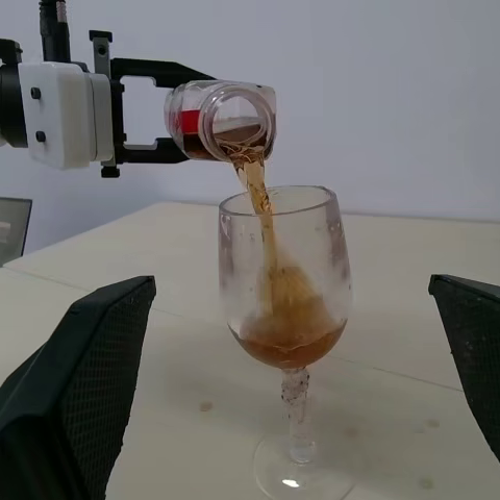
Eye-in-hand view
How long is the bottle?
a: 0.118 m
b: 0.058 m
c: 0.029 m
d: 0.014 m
b: 0.058 m
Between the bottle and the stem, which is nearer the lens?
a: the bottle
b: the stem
a: the bottle
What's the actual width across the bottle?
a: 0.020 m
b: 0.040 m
b: 0.040 m
